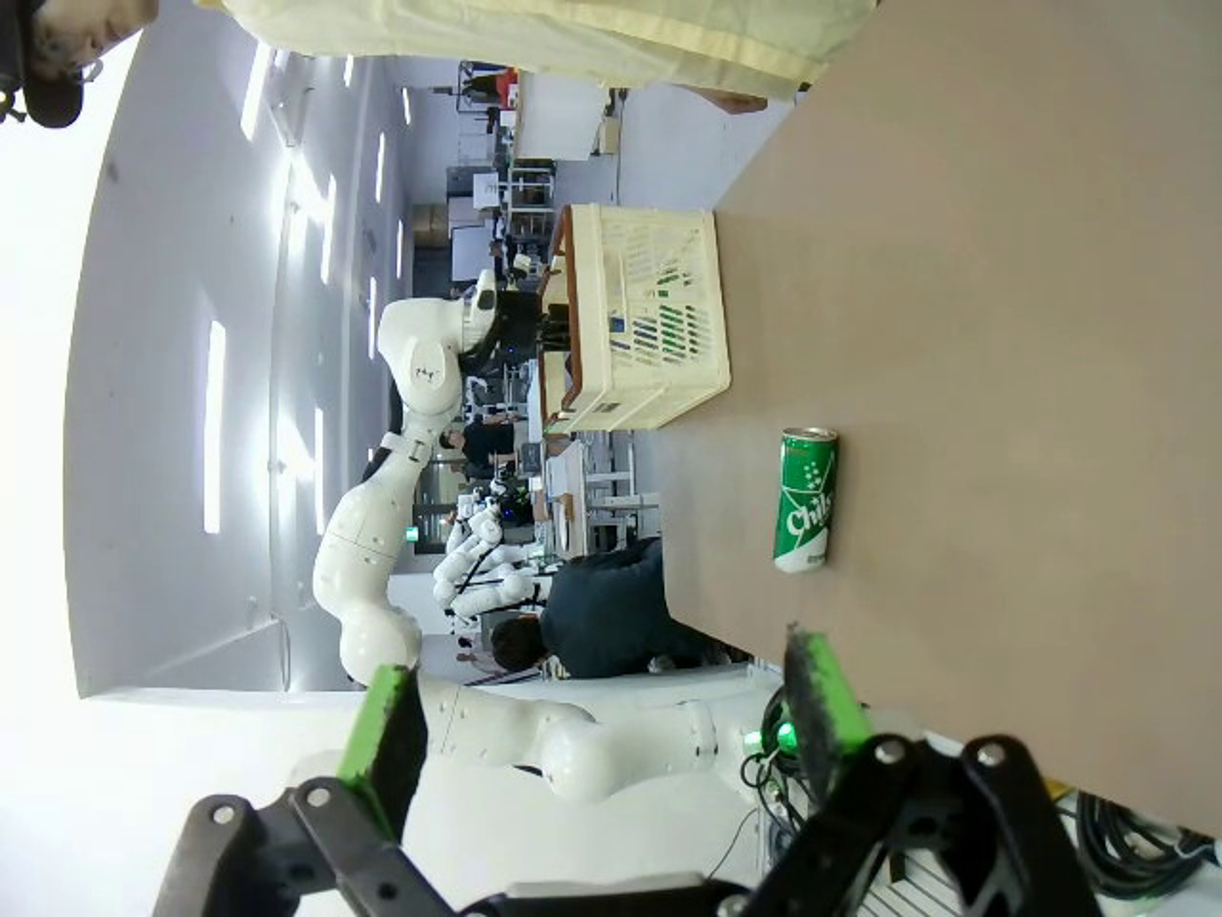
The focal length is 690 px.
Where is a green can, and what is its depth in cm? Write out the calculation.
Pixel: (808, 449)
Edge pixels: (779, 498), (831, 502)
Apparent size = √((831 - 779)² + (502 - 498)²) = 52 px
Physical size ≈ 4.9 cm
Distance = focal length × physical size / apparent size = 690 × 4.9 / 52 = 65.0 cm
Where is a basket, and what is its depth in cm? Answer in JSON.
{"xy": [652, 316], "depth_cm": 85.7}
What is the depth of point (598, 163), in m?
5.147
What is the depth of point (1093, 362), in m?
0.323
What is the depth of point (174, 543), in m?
2.506
